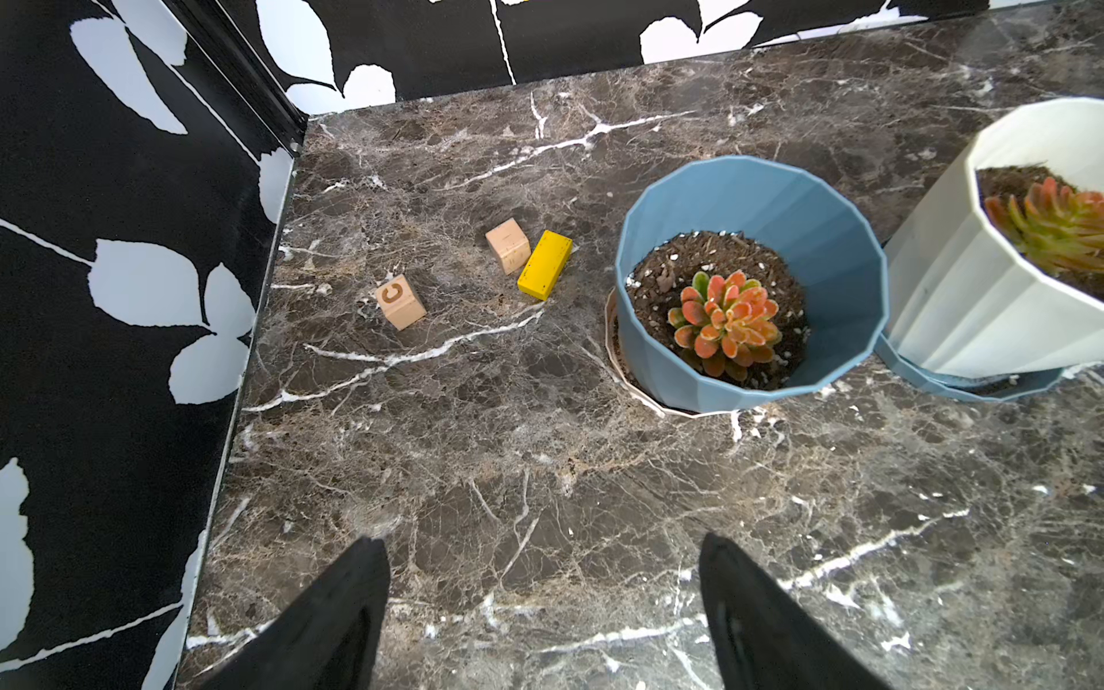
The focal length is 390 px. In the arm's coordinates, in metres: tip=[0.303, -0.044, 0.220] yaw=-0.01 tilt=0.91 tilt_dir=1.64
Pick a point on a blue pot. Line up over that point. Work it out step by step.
Blue pot: pixel (752, 198)
Where the gripper would land: (570, 535)
Offset right in the picture: about 0.127 m
Offset up in the picture: about 0.185 m
Picture right, in the arm's axes = (cos(yaw), sin(yaw)) = (cos(-0.01), sin(-0.01)) = (1.000, -0.010)
Picture up, in the arm's axes = (-sin(yaw), cos(yaw)) = (0.010, 1.000)
Move = offset right * picture right + offset up * picture up = 0.127 * (1.000, -0.010) + 0.185 * (0.010, 1.000) = (0.129, 0.184) m
New position = tip + move = (0.303, -0.044) + (0.129, 0.184) = (0.432, 0.140) m
Distance to move = sqrt(0.129^2 + 0.184^2) = 0.225 m
Already lined up (within 0.02 m)? 0.225 >= 0.02, so no
